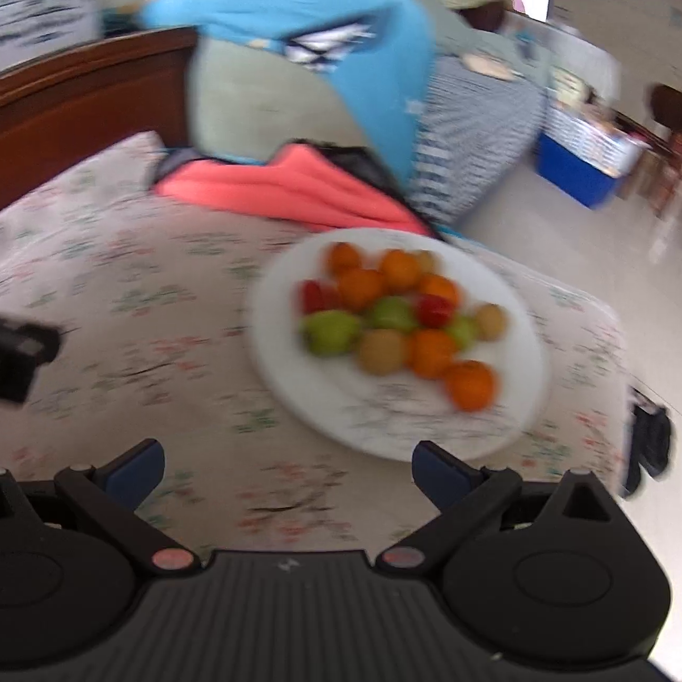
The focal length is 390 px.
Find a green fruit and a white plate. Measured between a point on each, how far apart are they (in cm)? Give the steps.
Green fruit: pixel (332, 331), depth ≈ 22.0 cm
White plate: pixel (382, 416), depth ≈ 20.4 cm
Offset across the image ≈ 5.3 cm
Depth offset = 22.0 − 20.4 = 1.6 cm
Distance = √(offset across the image² + depth offset²) = √(5.3² + 1.6²) = 5.5 cm
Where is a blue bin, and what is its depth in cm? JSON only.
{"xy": [586, 184], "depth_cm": 114.0}
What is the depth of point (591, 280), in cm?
86.2
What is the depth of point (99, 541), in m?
0.057
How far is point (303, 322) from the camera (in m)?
0.228
